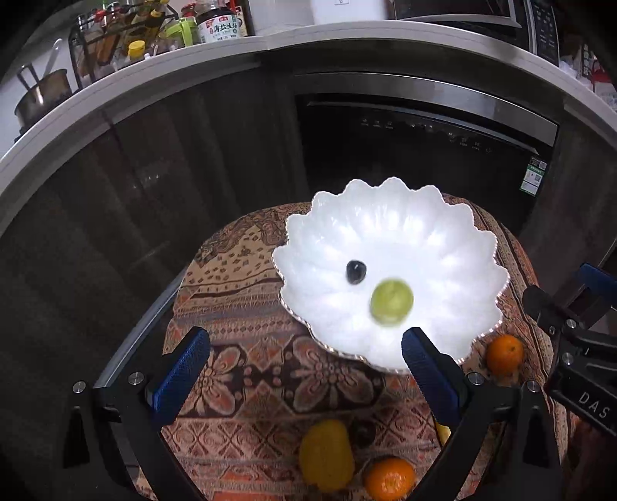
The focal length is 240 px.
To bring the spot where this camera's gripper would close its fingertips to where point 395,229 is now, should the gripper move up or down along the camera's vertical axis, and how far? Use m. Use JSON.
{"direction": "up", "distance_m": 0.083}

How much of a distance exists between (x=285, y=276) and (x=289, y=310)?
0.165ft

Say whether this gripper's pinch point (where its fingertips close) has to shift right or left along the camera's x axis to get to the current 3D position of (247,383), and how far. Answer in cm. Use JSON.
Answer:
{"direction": "left", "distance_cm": 6.4}

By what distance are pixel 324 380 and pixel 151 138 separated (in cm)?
42.2

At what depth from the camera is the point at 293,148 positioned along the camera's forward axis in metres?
0.58

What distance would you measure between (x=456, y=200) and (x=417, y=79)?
0.819ft

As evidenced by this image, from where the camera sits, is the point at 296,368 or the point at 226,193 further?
the point at 226,193

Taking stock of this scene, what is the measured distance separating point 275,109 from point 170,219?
0.36 meters

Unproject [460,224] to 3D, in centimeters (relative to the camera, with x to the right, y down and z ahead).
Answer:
(22.1, -5.3, 28.3)

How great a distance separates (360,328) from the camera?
0.26m

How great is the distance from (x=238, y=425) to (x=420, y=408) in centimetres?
19.4

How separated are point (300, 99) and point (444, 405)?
0.60 meters

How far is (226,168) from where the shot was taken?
0.45 metres

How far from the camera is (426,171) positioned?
1.474ft

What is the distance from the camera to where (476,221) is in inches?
13.62

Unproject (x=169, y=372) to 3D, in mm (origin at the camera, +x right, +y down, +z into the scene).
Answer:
(-48, 39, 67)

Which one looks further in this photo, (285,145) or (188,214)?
(285,145)

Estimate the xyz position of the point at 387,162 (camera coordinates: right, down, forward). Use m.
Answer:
(0.190, -0.227, 0.489)

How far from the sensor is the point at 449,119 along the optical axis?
1.099 ft

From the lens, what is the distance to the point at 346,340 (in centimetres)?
23.7

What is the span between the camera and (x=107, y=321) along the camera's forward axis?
0.30m

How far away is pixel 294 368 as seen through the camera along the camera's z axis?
245mm

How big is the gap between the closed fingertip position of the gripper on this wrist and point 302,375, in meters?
0.14

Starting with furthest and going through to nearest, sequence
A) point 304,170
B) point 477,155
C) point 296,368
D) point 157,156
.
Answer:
point 304,170, point 477,155, point 157,156, point 296,368

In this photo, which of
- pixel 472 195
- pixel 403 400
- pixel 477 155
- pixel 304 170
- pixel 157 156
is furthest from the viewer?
pixel 304 170

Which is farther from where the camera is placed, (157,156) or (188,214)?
(188,214)

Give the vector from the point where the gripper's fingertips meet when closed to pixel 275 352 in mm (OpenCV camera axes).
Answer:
(-33, 70, 129)
